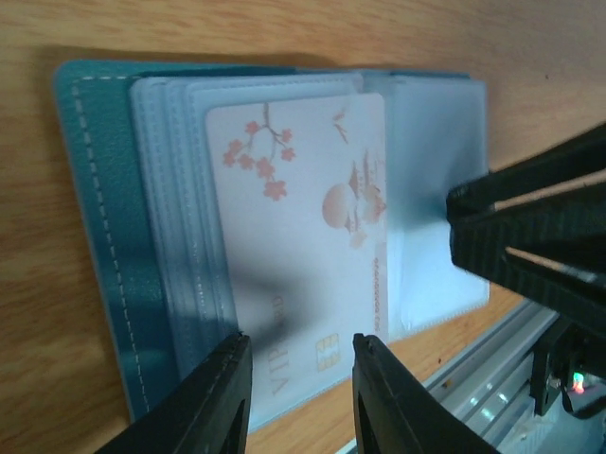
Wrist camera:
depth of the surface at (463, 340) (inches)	8.3
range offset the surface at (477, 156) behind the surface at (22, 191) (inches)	3.1
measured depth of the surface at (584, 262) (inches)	5.2
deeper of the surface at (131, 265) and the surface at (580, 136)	surface at (580, 136)
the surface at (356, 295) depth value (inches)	4.6
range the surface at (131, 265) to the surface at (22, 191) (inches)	1.0
